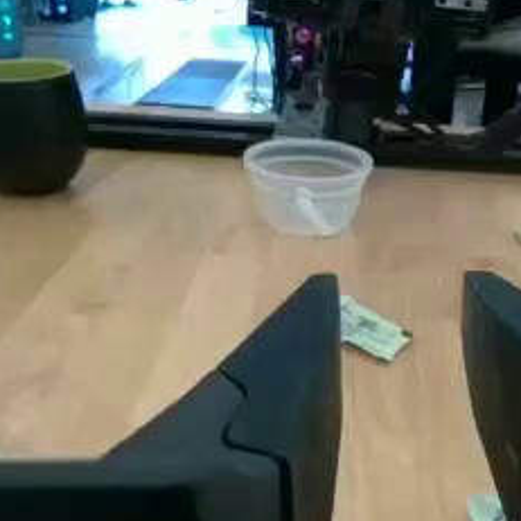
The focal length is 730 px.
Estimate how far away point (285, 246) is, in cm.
55.9
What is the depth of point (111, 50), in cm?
491.0
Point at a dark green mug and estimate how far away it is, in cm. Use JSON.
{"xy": [23, 122], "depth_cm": 59.1}
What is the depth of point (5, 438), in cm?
34.0
